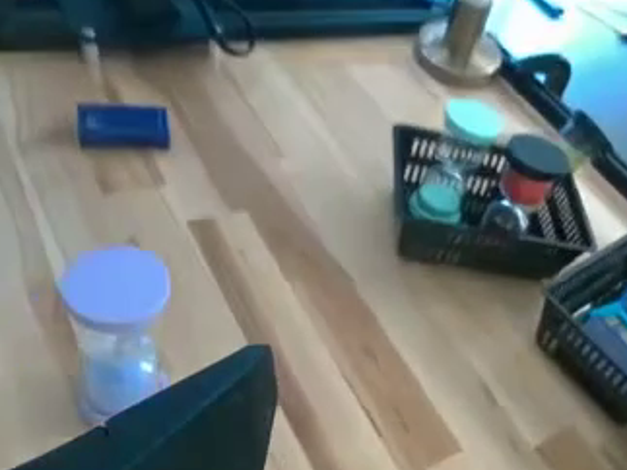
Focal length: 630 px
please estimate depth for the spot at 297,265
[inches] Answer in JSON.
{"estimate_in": 17.9}
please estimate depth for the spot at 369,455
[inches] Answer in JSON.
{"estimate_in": 14.2}
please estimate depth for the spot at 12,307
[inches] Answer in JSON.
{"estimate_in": 15.7}
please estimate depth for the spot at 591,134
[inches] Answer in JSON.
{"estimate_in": 18.7}
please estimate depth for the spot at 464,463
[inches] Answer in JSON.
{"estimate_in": 14.4}
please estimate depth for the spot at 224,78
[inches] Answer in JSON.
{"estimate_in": 23.6}
